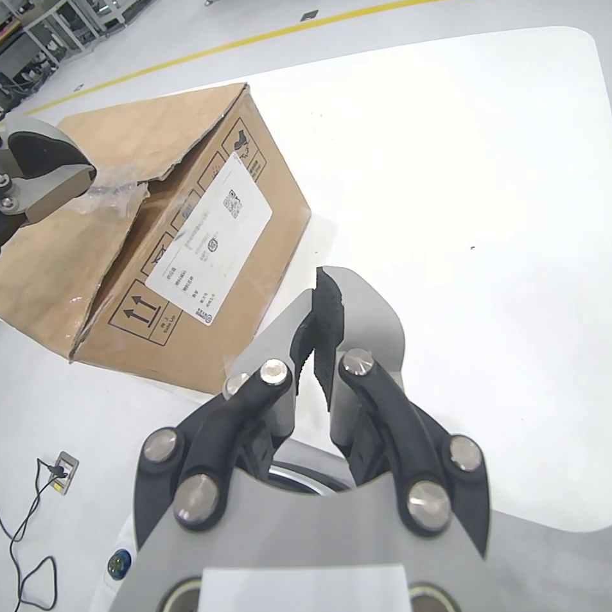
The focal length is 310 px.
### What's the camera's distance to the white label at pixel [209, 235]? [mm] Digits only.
247

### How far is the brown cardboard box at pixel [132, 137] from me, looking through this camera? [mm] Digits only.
271

